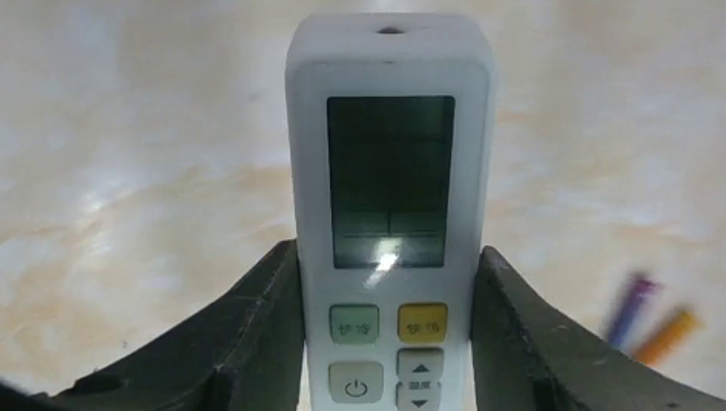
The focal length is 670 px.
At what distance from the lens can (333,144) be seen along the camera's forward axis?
4.69 inches

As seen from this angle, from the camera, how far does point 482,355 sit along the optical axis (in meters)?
0.117

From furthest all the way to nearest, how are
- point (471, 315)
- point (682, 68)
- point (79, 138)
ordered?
1. point (682, 68)
2. point (79, 138)
3. point (471, 315)

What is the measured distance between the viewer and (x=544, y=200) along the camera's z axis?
271mm

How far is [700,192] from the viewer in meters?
0.299

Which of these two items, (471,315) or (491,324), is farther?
(471,315)

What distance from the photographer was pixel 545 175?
0.873ft

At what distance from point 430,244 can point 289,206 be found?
0.112m

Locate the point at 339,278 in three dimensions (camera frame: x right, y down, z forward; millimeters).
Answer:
(-5, 15, 134)

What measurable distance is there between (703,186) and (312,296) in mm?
233

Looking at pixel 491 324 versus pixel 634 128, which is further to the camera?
pixel 634 128

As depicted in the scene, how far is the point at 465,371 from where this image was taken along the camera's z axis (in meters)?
0.150

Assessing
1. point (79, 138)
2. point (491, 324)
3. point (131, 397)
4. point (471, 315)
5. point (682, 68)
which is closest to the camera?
point (131, 397)

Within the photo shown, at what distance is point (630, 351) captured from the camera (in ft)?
1.066

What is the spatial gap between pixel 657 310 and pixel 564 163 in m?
0.107

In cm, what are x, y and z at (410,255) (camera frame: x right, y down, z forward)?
(1.0, 1.0, 13.2)

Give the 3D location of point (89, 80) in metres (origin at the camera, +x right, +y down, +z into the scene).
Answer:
(-0.081, -0.037, 0.198)

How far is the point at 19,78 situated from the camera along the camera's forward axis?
0.629 ft

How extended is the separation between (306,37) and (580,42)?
161mm

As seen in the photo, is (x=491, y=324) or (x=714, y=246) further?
(x=714, y=246)

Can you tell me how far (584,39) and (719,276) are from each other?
0.518 feet

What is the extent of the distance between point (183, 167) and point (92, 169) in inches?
1.07

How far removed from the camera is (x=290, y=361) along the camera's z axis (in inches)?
4.52
